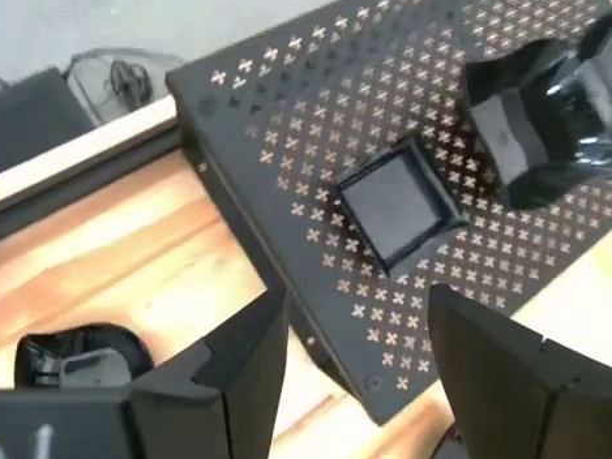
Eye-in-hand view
Query: how far between the spot at pixel (x=39, y=34) and the spot at pixel (x=563, y=310)
a) 1847 millimeters b) 1244 millimeters
Result: b)
Query: the spot at pixel (x=563, y=310) further than 570 millimeters from cam
a) Yes b) No
Result: b)
Query: What distance is the spot at pixel (x=257, y=360) from the camera at?
a) 73 millimeters b) 34 millimeters
Result: a)
Query: At what distance from the camera does the spot at pixel (x=39, y=34) appear?
a) 653 millimeters b) 1052 millimeters
Result: b)
Query: Checking: how far is the spot at pixel (x=382, y=61) from the spot at pixel (x=244, y=429)?
a) 223 millimeters b) 352 millimeters c) 558 millimeters d) 883 millimeters
Result: a)
Query: Depth reading at the spot at pixel (x=372, y=393)?
a) 102 millimeters b) 221 millimeters
Result: b)
